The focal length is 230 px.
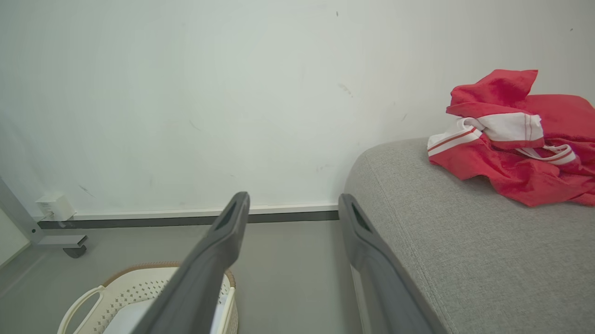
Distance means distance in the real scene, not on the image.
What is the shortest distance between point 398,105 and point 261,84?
0.361m

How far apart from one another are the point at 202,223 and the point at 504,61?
100.7 cm

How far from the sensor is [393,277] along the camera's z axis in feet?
0.214

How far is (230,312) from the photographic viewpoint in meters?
0.393

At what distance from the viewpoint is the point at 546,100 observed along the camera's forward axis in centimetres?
27.0

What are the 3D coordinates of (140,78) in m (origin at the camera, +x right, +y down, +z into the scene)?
(-0.409, -0.279, 0.578)

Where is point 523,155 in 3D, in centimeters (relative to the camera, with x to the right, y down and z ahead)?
(28.6, -3.7, 27.3)

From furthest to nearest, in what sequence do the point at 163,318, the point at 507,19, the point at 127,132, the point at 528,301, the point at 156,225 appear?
the point at 156,225 → the point at 127,132 → the point at 507,19 → the point at 528,301 → the point at 163,318

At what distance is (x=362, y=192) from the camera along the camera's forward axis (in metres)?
0.429

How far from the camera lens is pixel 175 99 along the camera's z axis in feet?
1.983

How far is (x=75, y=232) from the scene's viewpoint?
0.841m

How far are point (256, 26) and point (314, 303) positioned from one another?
67.4 cm

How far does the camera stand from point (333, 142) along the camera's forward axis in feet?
2.139

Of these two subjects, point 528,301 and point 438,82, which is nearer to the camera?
point 528,301

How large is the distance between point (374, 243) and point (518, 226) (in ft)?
0.890

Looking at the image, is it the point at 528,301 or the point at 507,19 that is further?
the point at 507,19

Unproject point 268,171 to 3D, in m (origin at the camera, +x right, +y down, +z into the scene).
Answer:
(-0.090, -0.043, 0.710)

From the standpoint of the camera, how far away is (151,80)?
58.1 cm

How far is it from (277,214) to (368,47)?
55.9 centimetres

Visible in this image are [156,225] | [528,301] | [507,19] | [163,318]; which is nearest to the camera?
[163,318]

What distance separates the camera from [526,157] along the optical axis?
0.268 meters

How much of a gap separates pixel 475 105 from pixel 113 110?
0.836m

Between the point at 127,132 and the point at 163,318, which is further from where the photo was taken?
the point at 127,132
